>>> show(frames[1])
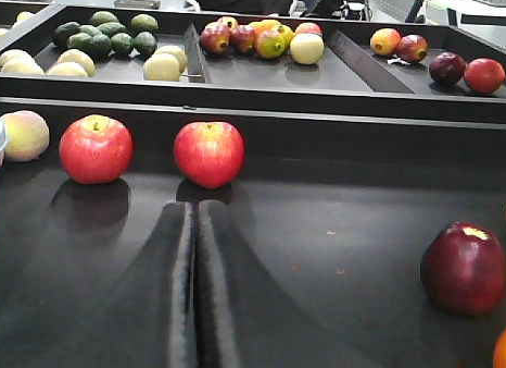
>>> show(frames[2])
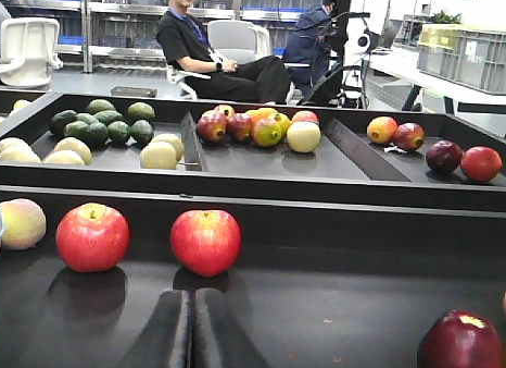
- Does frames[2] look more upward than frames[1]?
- yes
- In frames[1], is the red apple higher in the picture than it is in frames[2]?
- yes
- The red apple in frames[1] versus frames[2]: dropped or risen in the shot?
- risen
